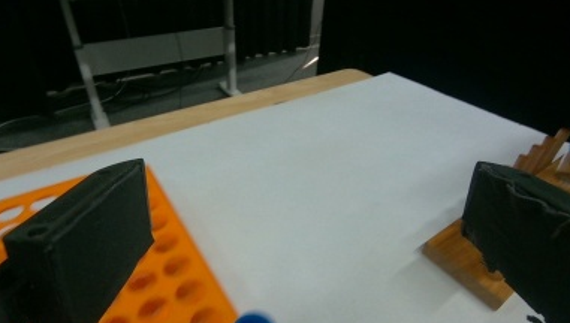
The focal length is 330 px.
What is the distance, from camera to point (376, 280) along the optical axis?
0.268 metres

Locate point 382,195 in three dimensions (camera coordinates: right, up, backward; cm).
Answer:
(10.5, -3.6, -35.6)

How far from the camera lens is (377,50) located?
1.339 metres

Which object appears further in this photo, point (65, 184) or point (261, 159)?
point (261, 159)

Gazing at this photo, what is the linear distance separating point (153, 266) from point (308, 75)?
2205 mm

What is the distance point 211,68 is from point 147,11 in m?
0.617

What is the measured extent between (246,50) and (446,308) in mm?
2386

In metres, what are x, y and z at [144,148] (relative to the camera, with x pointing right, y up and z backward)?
(-0.176, 0.016, -0.401)

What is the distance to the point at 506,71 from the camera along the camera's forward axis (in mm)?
934

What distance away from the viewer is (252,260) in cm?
27.6

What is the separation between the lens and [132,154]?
390 millimetres

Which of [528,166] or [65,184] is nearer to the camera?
[65,184]

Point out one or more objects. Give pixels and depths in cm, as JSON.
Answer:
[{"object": "orange rack", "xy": [174, 295], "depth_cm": 19.6}, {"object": "wooden rack", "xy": [467, 256], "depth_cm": 27.5}]

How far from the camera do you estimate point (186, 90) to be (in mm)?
2005

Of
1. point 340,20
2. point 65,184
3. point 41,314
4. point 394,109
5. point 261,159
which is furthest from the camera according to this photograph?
point 340,20

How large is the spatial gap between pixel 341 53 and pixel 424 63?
0.458 m

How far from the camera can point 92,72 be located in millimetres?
1514

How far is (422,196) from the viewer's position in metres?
0.358
